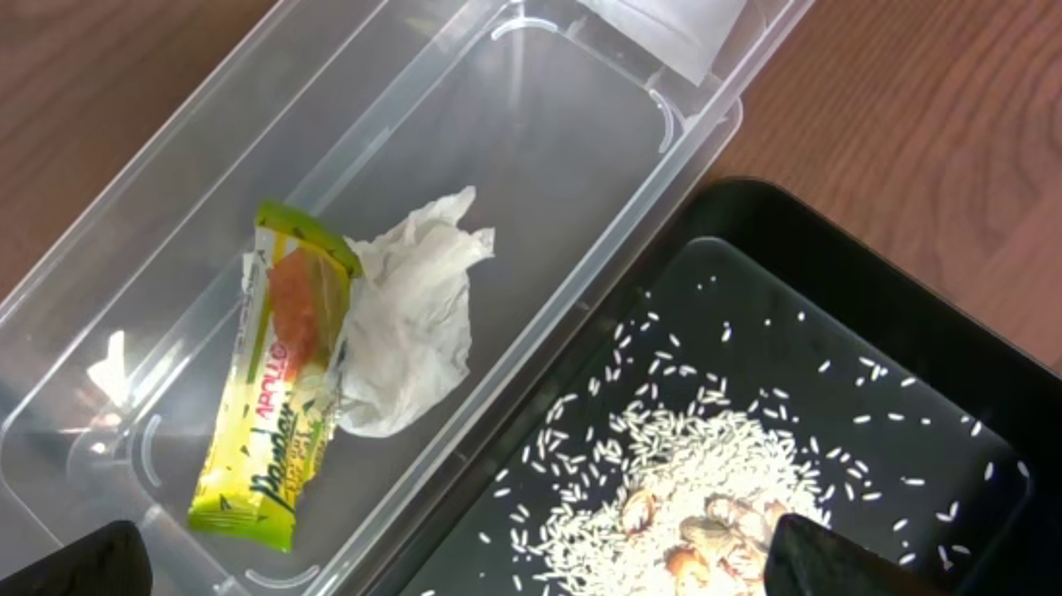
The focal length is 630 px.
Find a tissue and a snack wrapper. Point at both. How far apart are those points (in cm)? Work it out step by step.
Tissue: at (411, 318), depth ≈ 25.5 cm
Snack wrapper: at (287, 387), depth ≈ 23.9 cm
Gap across the image ≈ 5.4 cm
Depth gap = 25.5 - 23.9 = 1.6 cm
Total distance = sqrt(gap across the image^2 + depth gap^2) = sqrt(5.4^2 + 1.6^2) = 5.6 cm
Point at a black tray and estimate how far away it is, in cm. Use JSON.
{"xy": [915, 387], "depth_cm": 26.0}
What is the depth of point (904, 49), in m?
0.295
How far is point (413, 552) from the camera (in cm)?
25.7
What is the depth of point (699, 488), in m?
0.259
